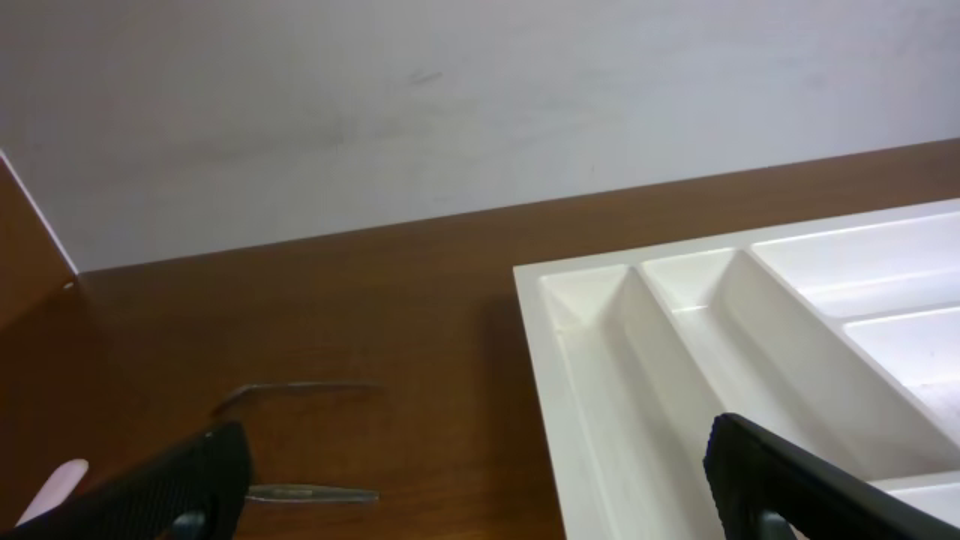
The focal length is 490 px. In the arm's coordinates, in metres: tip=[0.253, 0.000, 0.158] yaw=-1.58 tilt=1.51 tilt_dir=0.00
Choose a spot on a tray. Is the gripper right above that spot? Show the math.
Tray: at (785, 323)
Spot straight below the gripper: below the picture
Gap right in the picture ~ 0.187 m
Gap up in the picture ~ 0.202 m
Picture right, in the arm's axes = (cos(yaw), sin(yaw)) = (cos(-1.58), sin(-1.58)) = (-0.009, -1.000)
Picture up, in the arm's axes = (-sin(yaw), cos(yaw)) = (1.000, -0.009)
Move = gap right * picture right + gap up * picture up = 0.187 * (-0.009, -1.000) + 0.202 * (1.000, -0.009) = (0.200, -0.189) m
Target = tip + move = (0.253, 0.000) + (0.200, -0.189) = (0.453, -0.189) m
Length of the move = sqrt(0.200**2 + (-0.189)**2) = 0.275 m
Lined up (within 0.02 m)? 0.275 >= 0.02, so no
